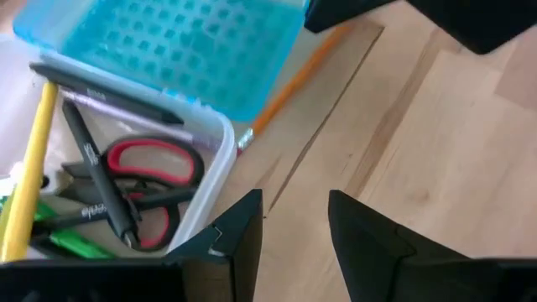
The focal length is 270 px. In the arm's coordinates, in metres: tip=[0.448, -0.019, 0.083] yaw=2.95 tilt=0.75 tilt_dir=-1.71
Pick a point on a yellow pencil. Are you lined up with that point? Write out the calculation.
Yellow pencil: at (29, 168)
Spot straight below the gripper: (291, 229)
Offset right in the image: about -0.176 m
Offset up in the image: about 0.036 m
Image right, in the arm's axes = (cos(yaw), sin(yaw)) = (cos(2.95), sin(2.95)) = (-0.982, 0.190)
Image up, in the arm's axes = (-sin(yaw), cos(yaw)) = (-0.190, -0.982)
Move = offset right * image right + offset up * image up = -0.176 * (-0.982, 0.190) + 0.036 * (-0.190, -0.982) = (0.166, -0.069) m
Goal = tip + move = (0.448, -0.019) + (0.166, -0.069) = (0.614, -0.088) m
Length of the move = sqrt(0.166^2 + (-0.069)^2) = 0.180 m
Lined up (within 0.02 m)? 0.180 >= 0.02, so no
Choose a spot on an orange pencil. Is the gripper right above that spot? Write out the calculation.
Orange pencil: at (289, 84)
Spot straight below the gripper: (291, 229)
Offset right in the image: about 0.001 m
Offset up in the image: about 0.107 m
Image right, in the arm's axes = (cos(yaw), sin(yaw)) = (cos(2.95), sin(2.95)) = (-0.982, 0.190)
Image up, in the arm's axes = (-sin(yaw), cos(yaw)) = (-0.190, -0.982)
Move = offset right * image right + offset up * image up = 0.001 * (-0.982, 0.190) + 0.107 * (-0.190, -0.982) = (-0.021, -0.105) m
Goal = tip + move = (0.448, -0.019) + (-0.021, -0.105) = (0.427, -0.124) m
Length of the move = sqrt((-0.021)^2 + (-0.105)^2) = 0.107 m
Lined up (within 0.02 m)? 0.107 >= 0.02, so no
